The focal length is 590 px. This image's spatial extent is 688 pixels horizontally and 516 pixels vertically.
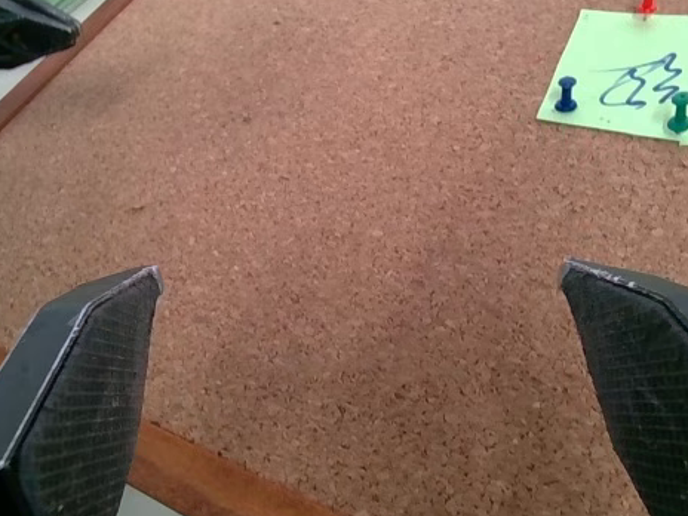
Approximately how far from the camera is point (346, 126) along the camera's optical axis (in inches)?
9.56

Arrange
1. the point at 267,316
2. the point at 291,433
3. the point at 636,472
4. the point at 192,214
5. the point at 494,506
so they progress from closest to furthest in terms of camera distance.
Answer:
the point at 636,472 < the point at 494,506 < the point at 291,433 < the point at 267,316 < the point at 192,214

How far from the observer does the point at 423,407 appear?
0.551ft

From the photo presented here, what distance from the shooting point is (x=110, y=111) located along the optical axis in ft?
0.942

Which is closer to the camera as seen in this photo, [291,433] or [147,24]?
[291,433]

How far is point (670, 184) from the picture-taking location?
19.3 cm

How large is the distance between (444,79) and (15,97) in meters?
0.229

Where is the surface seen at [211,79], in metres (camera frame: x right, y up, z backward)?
(-0.066, 0.089, -0.286)

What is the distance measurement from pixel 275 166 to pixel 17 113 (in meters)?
0.167

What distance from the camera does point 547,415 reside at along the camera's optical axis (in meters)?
0.159

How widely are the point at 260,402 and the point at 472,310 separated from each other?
0.071m

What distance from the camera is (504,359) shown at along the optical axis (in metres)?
0.170

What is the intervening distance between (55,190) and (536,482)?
228mm

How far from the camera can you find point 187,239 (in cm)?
22.5

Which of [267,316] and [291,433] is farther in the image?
[267,316]

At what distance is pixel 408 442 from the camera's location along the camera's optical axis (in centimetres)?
16.3

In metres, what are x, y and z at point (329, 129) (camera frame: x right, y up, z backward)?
(-0.006, 0.054, -0.244)

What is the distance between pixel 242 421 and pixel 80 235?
0.116 metres

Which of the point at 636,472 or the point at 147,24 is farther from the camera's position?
the point at 147,24

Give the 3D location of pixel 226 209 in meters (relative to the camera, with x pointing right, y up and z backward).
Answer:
(-0.047, 0.019, -0.230)

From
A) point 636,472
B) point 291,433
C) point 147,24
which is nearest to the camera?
point 636,472

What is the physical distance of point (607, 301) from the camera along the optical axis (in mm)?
92

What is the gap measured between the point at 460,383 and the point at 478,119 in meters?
0.110
